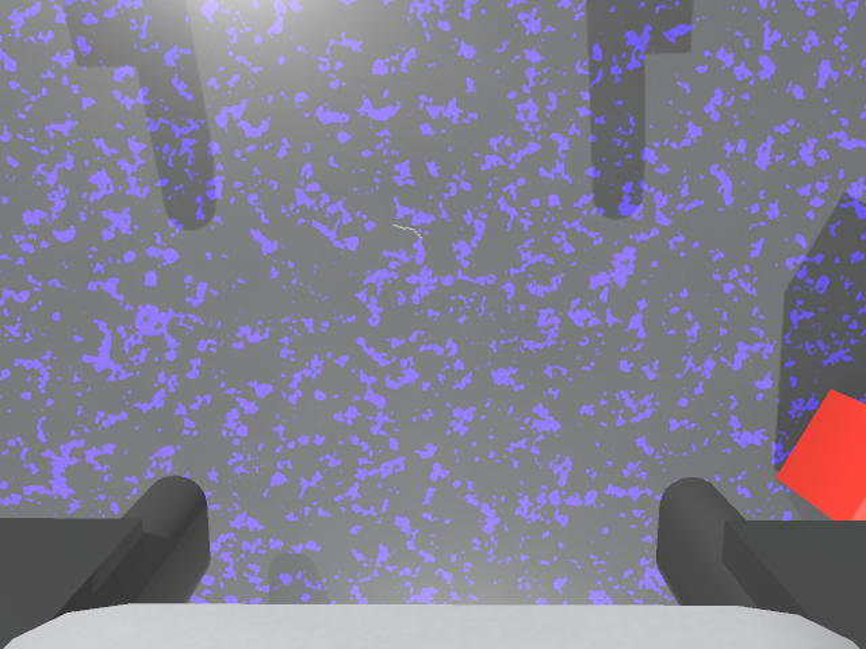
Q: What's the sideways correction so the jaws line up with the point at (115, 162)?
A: 7.5 cm to the left
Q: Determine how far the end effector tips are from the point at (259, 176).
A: 9.1 cm
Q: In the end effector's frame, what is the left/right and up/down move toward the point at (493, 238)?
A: 1.4 cm to the right and 5.2 cm up
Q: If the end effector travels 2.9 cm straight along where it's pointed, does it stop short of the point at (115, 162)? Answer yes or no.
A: yes
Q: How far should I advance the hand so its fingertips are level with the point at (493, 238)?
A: 4.7 cm
